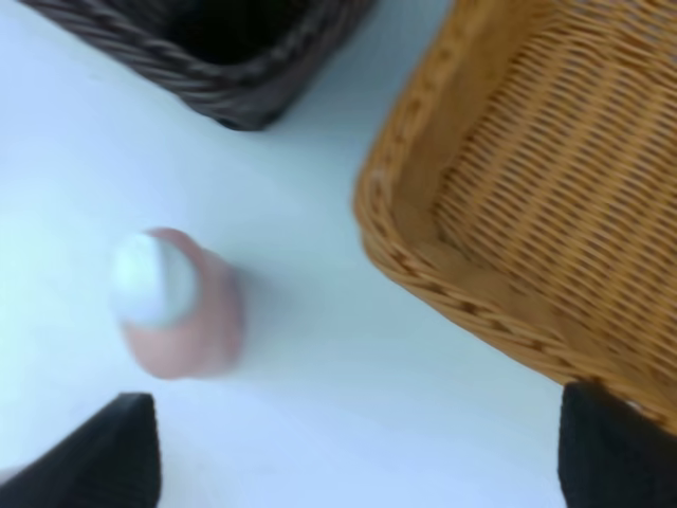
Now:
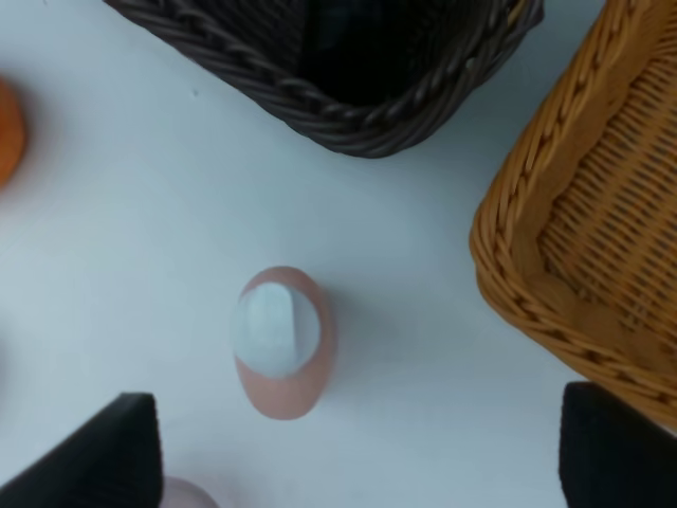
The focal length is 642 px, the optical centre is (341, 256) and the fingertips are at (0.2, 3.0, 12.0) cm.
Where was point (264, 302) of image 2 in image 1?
[134, 253]
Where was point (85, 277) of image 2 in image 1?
out of view
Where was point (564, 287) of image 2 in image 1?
[456, 254]
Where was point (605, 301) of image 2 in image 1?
[497, 267]
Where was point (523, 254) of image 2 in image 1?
[410, 220]
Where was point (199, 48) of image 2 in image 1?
[64, 13]
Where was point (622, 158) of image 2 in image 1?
[507, 131]
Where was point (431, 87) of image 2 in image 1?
[291, 46]
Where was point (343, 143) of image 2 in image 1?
[210, 101]
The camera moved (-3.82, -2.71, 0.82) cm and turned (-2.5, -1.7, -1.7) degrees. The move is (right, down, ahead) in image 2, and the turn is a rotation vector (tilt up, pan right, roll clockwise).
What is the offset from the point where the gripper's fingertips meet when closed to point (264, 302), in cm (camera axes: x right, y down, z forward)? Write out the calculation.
In image 1: (134, 253)
Lens distortion: small
Without the rotation = (134, 253) rotated by (2.5, 1.7, 1.7) degrees = (155, 219)
Shift in x = 155 − 264 = -109 px
Pixels from centre = 155 − 341 = -186 px
Depth = (focal length × move right − pixels from centre × move ahead) ÷ shift = (642 × (-3.82) − (-186) × 0.82) ÷ (-109) = (-2452.44 − (-152.52)) ÷ (-109) = -2299.92 ÷ (-109) = 21.1 cm
Right of the camera = (x − centre x) × depth ÷ focal length = (264 − 341) × 21.1 ÷ 642 = -2.5 cm
Down from the camera = (y − centre y) × depth ÷ focal length = (302 − 256) × 21.1 ÷ 642 = 1.5 cm
Offset = (right, down, depth) − fingertips = (-2.5, 1.5, 21.1) − (0.2, 3.0, 12.0) = (-2.7, -1.5, 9.1) cm
Between the fingers? no
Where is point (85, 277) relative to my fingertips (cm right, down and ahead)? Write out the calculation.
In image 1: out of view, so can't triangulate
Depth ≈ 30.9 cm
Right of the camera = (x − centre x) × depth ÷ focal length = (85 − 341) × 30.9 ÷ 642 = -12.3 cm
Down from the camera = (y − centre y) × depth ÷ focal length = (277 − 256) × 30.9 ÷ 642 = 1.0 cm
Offset = (right, down, depth) − fingertips = (-12.3, 1.0, 30.9) − (0.2, 3.0, 12.0) = (-12.5, -2.0, 18.9) cm
Between the fingers? no
